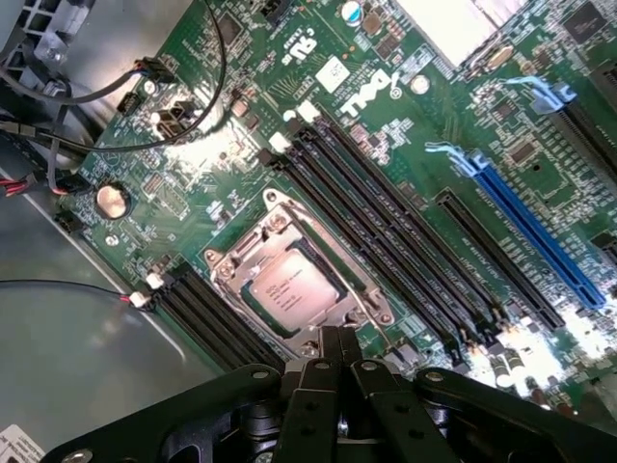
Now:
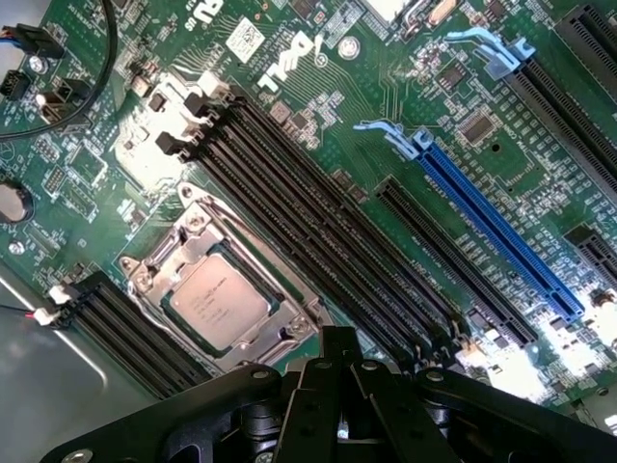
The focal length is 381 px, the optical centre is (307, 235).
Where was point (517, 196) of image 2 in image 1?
[552, 207]
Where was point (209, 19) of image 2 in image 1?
[303, 56]
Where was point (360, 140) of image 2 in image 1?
[424, 158]
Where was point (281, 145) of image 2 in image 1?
[359, 160]
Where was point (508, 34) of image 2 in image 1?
[551, 78]
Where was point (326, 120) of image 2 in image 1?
[396, 141]
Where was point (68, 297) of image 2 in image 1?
[162, 283]
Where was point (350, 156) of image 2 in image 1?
[414, 171]
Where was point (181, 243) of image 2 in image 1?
[263, 240]
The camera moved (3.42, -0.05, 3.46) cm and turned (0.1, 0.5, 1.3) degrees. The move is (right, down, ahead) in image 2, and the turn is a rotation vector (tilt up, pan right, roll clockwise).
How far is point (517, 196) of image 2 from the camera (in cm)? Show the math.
In image 1: (552, 207)
Lens distortion: small
With the camera's turn undone = (552, 207) rotated by (-0.1, -0.5, -1.3) degrees = (547, 202)
Shift in x = 547 - 517 = 30 px
Pixels from centre = 547 - 307 = 240 px
Depth = (focal length · move right - pixels from centre · move ahead) / shift = (381 · 3.42 - 240 · 3.46) / 30 = (1303.02 - 830.4) / 30 = 472.62 / 30 = 15.8 cm
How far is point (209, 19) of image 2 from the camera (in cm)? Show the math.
In image 1: (303, 56)
Lens distortion: small
With the camera's turn undone = (303, 56) rotated by (-0.1, -0.5, -1.3) degrees = (296, 57)
Shift in x = 296 - 209 = 87 px
Pixels from centre = 296 - 307 = -11 px
Depth = (focal length · move right - pixels from centre · move ahead) / shift = (381 · 3.42 - (-11) · 3.46) / 87 = (1303.02 - (-38.06)) / 87 = 1341.08 / 87 = 15.4 cm
